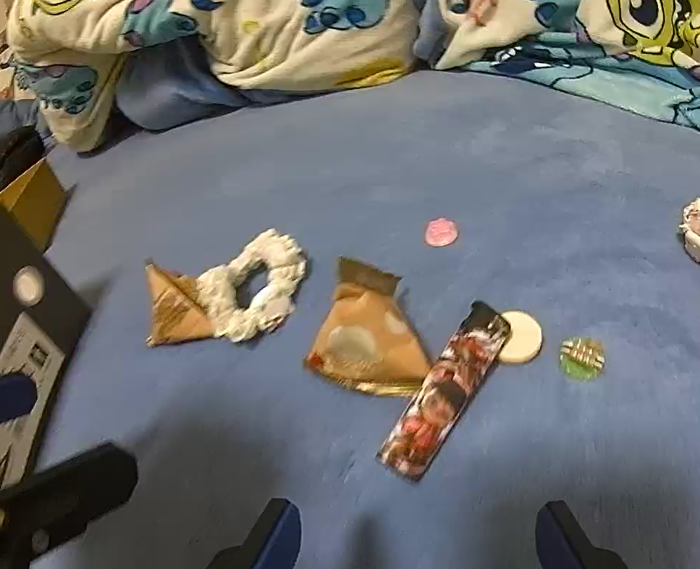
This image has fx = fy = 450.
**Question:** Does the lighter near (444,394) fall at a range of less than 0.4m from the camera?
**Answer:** Yes

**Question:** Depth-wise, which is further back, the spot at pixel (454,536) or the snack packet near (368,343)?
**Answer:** The snack packet near (368,343)

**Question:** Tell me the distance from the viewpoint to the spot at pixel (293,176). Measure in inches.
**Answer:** 13.6in

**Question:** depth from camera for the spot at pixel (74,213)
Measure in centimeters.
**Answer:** 50.6cm

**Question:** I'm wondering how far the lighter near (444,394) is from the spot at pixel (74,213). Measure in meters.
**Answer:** 0.551m

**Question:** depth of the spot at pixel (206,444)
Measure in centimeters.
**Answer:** 19.2cm

